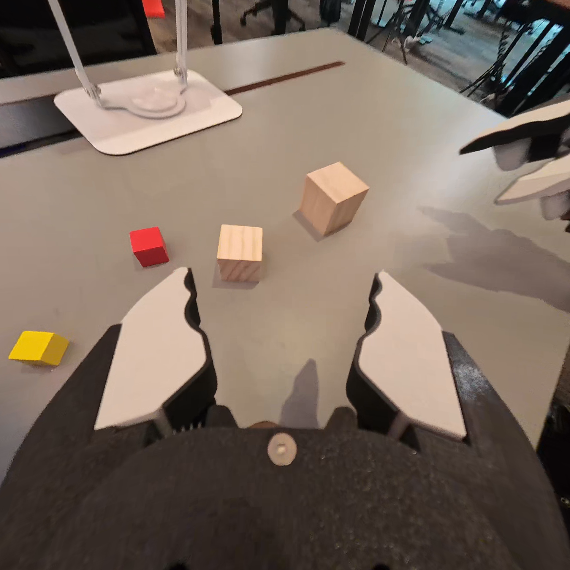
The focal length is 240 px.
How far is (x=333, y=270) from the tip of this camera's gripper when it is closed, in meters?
0.133

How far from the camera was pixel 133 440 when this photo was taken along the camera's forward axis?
5.4 centimetres

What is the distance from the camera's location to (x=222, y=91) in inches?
15.98

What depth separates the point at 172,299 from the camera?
96 millimetres

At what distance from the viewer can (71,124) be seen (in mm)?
317

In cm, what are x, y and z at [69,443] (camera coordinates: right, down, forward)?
(-4.7, 3.5, 5.3)

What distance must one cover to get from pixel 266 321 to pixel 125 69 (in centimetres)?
50.4

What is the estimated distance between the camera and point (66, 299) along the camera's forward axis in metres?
0.209

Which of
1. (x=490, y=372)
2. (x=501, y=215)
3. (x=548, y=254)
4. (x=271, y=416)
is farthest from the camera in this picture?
(x=501, y=215)

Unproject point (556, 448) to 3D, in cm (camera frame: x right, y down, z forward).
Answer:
(30.5, 18.4, 26.8)

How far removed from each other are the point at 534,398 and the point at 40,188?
54.6cm

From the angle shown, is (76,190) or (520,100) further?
(520,100)

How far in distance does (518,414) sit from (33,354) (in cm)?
39.5

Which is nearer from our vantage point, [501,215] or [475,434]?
[475,434]

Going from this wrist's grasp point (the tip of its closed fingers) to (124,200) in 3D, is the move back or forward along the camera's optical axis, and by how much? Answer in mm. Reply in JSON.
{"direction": "forward", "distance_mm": 126}

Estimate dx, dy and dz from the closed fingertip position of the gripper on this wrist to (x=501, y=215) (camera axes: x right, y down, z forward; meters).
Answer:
(0.322, -0.093, 0.212)

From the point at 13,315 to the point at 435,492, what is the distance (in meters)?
0.293

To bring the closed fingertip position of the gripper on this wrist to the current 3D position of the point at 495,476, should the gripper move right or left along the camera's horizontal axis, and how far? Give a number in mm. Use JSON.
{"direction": "right", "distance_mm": 44}

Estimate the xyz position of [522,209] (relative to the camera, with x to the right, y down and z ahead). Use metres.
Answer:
(0.368, -0.118, 0.371)

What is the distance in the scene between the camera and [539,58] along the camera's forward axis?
1.135m

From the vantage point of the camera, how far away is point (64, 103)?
331mm

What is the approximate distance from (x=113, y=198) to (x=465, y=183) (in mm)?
500

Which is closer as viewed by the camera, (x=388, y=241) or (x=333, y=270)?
(x=333, y=270)

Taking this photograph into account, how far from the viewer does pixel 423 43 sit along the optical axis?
9.881 feet

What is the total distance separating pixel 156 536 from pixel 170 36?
3.291 metres

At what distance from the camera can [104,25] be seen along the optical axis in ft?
2.540

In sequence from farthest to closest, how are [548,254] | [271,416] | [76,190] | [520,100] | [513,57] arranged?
[513,57] > [520,100] > [548,254] > [76,190] > [271,416]
